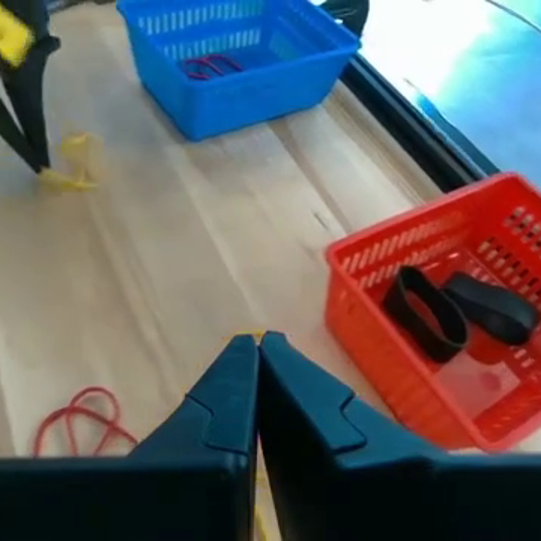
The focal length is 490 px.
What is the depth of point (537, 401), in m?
0.22
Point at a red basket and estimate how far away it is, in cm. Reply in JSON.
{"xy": [495, 233], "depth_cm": 30.6}
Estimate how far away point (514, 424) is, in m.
0.20
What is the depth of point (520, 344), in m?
0.28
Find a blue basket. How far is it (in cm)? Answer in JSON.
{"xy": [290, 47], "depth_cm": 41.5}
